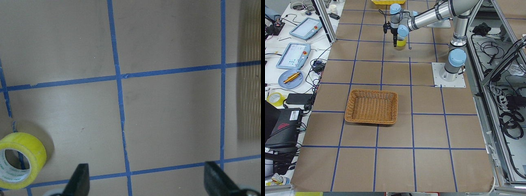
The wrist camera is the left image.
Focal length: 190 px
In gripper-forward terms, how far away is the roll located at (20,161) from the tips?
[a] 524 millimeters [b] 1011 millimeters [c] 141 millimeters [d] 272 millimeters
[d] 272 millimeters
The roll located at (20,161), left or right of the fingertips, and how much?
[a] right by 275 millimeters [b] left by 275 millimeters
[b] left by 275 millimeters
